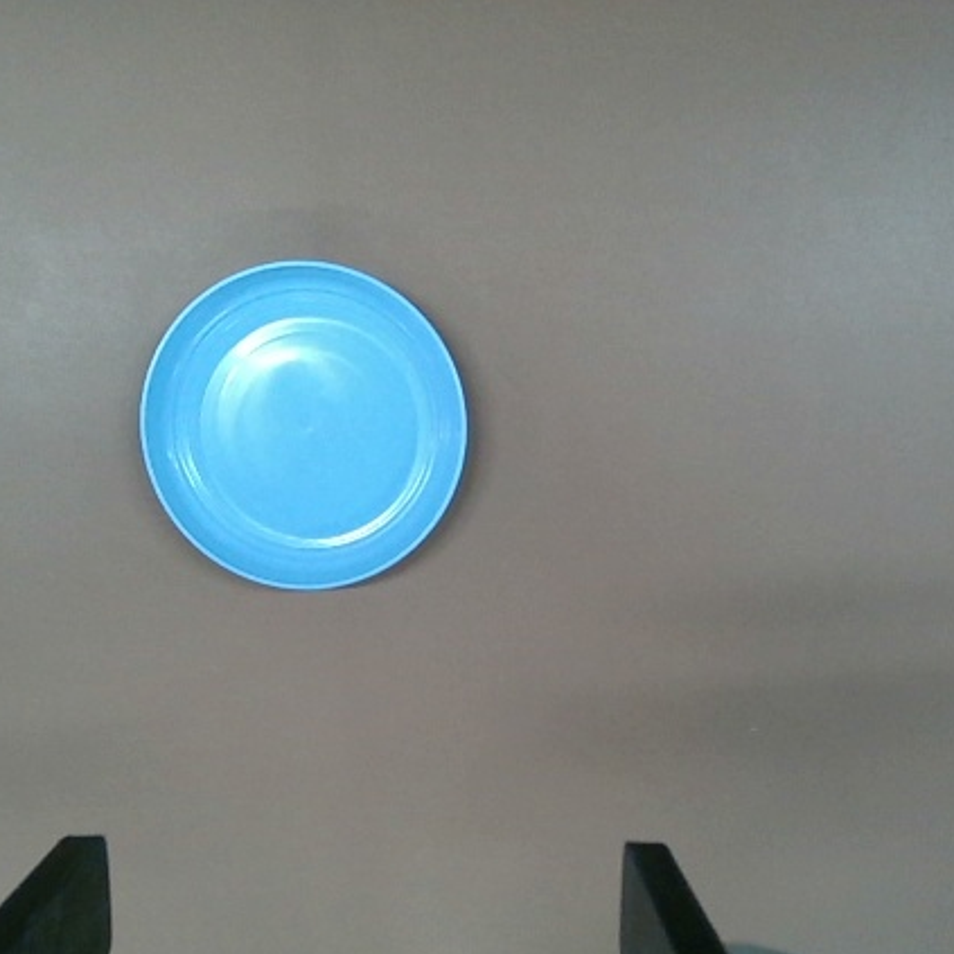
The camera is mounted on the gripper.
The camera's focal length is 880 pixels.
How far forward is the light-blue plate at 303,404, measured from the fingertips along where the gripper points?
~39.7 cm.
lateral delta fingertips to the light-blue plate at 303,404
Left: 6.6 cm.
